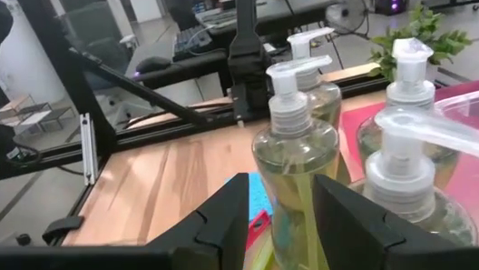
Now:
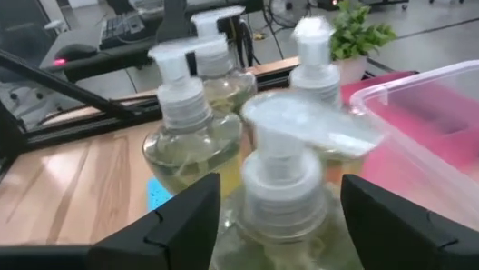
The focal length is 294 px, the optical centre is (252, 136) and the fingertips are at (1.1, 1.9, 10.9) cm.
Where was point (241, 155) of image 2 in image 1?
[338, 160]
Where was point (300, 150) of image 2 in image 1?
[418, 153]
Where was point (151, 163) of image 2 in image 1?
[261, 162]
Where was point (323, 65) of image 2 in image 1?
[419, 81]
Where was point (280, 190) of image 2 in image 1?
[402, 183]
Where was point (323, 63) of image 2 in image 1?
[420, 79]
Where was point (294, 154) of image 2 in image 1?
[414, 156]
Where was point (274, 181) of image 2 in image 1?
[396, 176]
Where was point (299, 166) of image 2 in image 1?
[418, 166]
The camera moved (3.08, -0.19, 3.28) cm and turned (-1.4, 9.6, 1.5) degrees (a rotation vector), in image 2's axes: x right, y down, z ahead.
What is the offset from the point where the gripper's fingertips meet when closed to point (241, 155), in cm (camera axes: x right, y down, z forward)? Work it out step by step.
In image 1: (338, 160)
Lens distortion: small
With the camera's turn undone = (338, 160) rotated by (1.4, -9.6, -1.5) degrees = (287, 151)
Disparity in x = 287 - 241 = 46 px
Pixels from centre = 287 - 252 = 35 px
Depth = (focal length × move right - pixels from centre × move ahead) / disparity = (294 × 3.08 - 35 × 3.28) / 46 = (905.52 - 114.8) / 46 = 790.72 / 46 = 17.2 cm
Right of the camera = (x - centre x) × depth / focal length = (241 - 252) × 17.2 / 294 = -0.6 cm
Down from the camera = (y - centre y) × depth / focal length = (155 - 136) × 17.2 / 294 = 1.1 cm
From the fingertips = (right, down, depth) - fingertips = (-0.6, 1.1, 17.2) - (1.1, 1.9, 10.9) = (-1.7, -0.8, 6.3) cm
Between the fingers? no
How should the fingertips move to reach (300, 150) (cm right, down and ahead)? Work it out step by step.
In image 1: (418, 153)
Lens distortion: small
With the camera's turn undone = (418, 153) rotated by (1.4, -9.6, -1.5) degrees = (358, 141)
Disparity in x = 358 - 300 = 58 px
Pixels from centre = 358 - 252 = 106 px
Depth = (focal length × move right - pixels from centre × move ahead) / disparity = (294 × 3.08 - 106 × 3.28) / 58 = (905.52 - 347.68) / 58 = 557.84 / 58 = 9.6 cm
Right of the camera = (x - centre x) × depth / focal length = (300 - 252) × 9.6 / 294 = 1.6 cm
Down from the camera = (y - centre y) × depth / focal length = (150 - 136) × 9.6 / 294 = 0.5 cm
From the fingertips = (right, down, depth) - fingertips = (1.6, 0.5, 9.6) - (1.1, 1.9, 10.9) = (0.5, -1.4, -1.3) cm
Between the fingers? maybe
